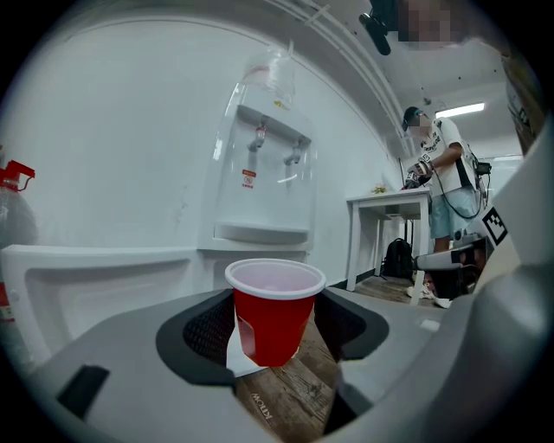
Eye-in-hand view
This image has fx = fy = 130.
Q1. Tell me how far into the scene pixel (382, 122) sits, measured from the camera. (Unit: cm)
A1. Maybe 203 cm.

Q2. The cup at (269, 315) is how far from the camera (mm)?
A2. I'd estimate 76 mm.

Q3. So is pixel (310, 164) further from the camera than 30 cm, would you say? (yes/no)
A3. yes

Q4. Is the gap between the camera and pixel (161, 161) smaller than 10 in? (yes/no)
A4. no

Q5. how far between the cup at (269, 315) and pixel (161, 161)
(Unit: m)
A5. I'd say 0.61 m.

